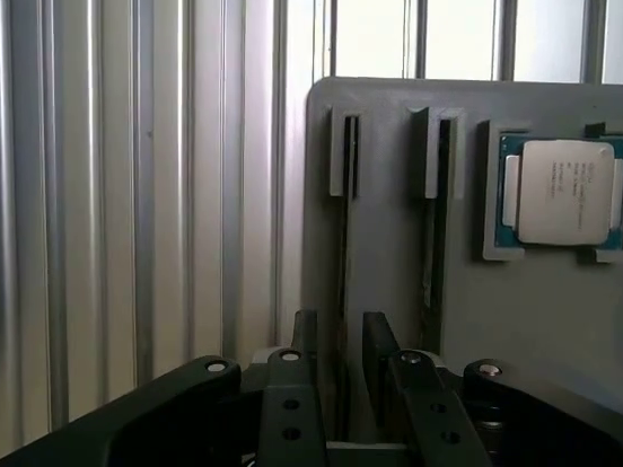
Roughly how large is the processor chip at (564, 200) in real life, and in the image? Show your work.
Actual size ~ 4.2 cm
Edges: (562, 245), (569, 140)
Size in pixels = sqrt((569 - 562)**2 + (245 - 140)**2) = 105 px
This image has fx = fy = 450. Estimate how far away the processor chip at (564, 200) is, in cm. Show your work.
Distance = focal length * actual size / size in pixels = 450 * 4.2 / 105 = 18.0 cm
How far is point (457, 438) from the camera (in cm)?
7.5
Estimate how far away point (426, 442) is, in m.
0.07
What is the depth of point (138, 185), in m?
0.20
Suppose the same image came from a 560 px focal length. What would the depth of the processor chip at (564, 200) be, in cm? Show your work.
Distance = focal length * actual size / size in pixels = 560 * 4.2 / 105 = 22.4 cm
